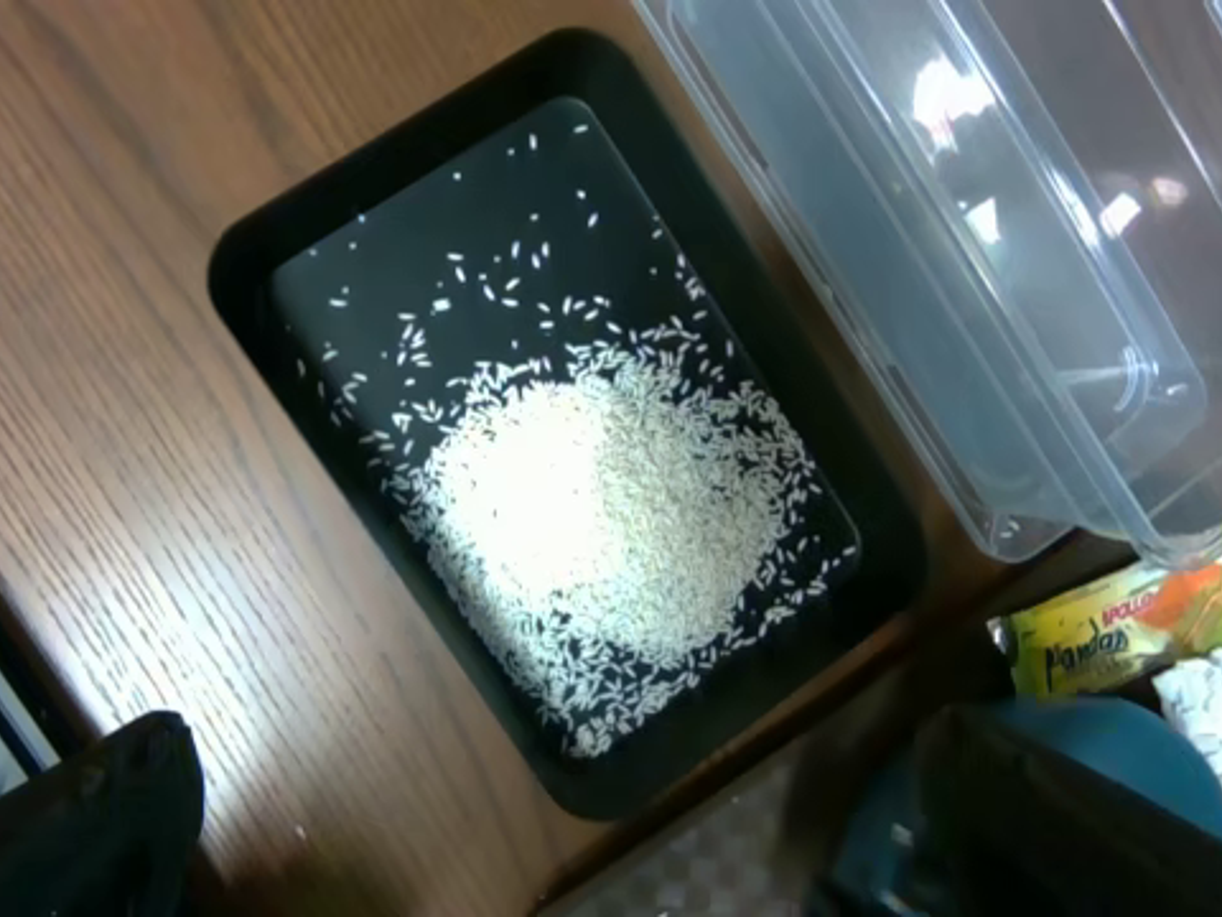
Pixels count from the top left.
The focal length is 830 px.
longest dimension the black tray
It measures roughly 29.1cm.
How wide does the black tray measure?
I'd put it at 20.0cm.
